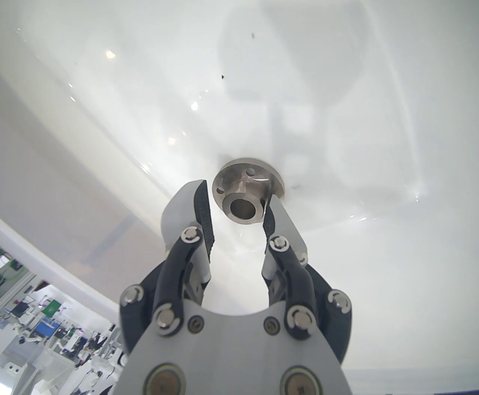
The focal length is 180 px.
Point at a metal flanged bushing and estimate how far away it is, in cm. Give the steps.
Pixel: (243, 185)
Endpoints: (225, 213), (267, 164)
Apparent size = sqrt((267 - 225)^2 + (213 - 164)^2) = 65 px
Physical size: about 4.8 cm
Distance from the camera = focal length * physical size / apparent size = 180 * 4.8 / 65 = 13.3 cm
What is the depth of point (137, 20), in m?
0.093
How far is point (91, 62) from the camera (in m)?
0.113
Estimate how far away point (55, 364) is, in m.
4.007
